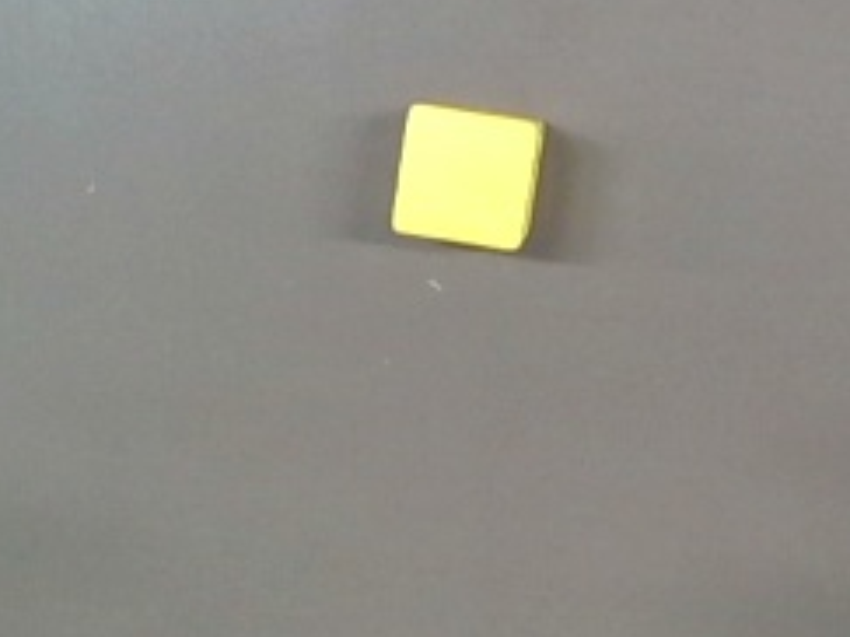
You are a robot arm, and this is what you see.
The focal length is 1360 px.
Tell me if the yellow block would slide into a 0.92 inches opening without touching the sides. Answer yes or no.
no

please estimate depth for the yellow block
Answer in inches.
20.2 inches

